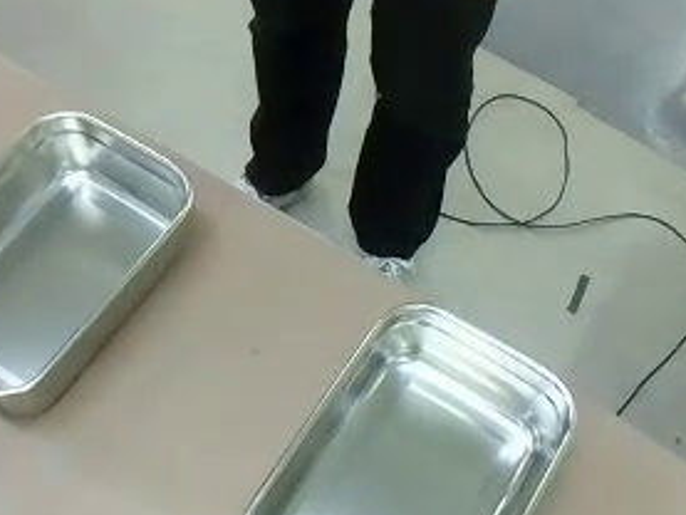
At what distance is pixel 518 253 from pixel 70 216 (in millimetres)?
1232

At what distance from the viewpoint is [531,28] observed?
2.054 m

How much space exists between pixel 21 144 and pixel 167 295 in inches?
5.49

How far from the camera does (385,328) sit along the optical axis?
51.8 cm

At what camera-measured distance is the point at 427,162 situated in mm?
1386

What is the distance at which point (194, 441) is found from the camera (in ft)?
1.712

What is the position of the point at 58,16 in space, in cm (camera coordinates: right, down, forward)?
(-65.1, -57.8, 197.7)

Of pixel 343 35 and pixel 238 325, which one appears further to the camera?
pixel 343 35

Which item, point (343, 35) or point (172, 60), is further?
point (172, 60)

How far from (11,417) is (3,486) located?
45 mm

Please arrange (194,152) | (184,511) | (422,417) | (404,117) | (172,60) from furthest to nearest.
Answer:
(172,60) → (194,152) → (404,117) → (422,417) → (184,511)

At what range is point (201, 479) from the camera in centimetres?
51.0

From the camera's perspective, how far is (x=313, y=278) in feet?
1.924

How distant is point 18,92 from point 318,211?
3.517 ft

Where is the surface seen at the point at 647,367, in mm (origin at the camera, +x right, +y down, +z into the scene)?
(572, 194, 1605)

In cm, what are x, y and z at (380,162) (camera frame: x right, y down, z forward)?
(5.9, -15.1, 140.9)

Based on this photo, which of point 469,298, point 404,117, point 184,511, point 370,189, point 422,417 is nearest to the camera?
point 184,511

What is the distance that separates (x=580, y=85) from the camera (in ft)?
6.449

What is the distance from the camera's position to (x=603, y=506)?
0.525m

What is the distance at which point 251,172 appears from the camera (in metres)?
1.623

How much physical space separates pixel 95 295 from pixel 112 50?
1.484m

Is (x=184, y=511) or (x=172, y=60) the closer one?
(x=184, y=511)

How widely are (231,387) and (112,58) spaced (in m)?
1.530
